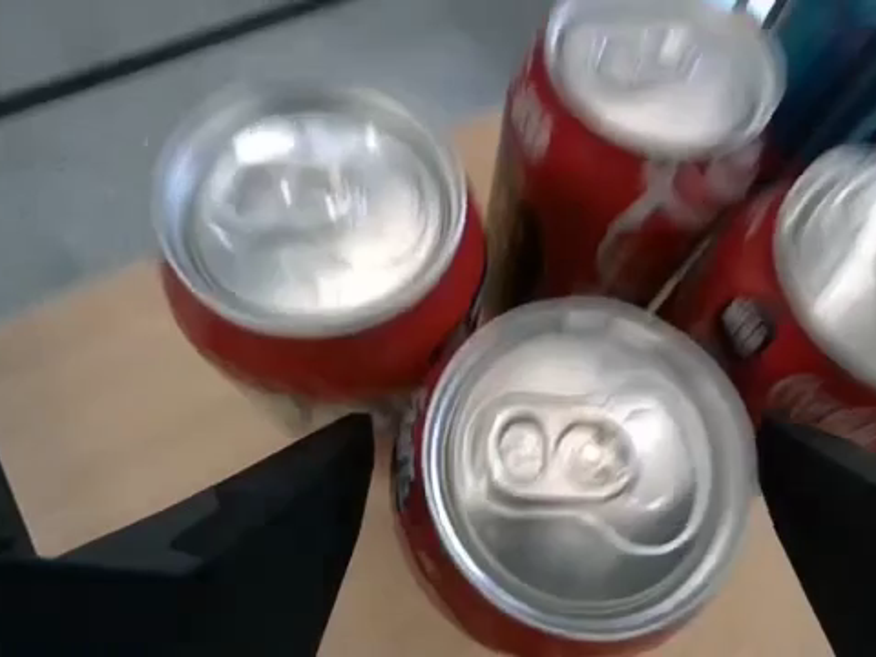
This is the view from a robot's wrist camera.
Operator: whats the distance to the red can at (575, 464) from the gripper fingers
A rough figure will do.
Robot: 0.02m
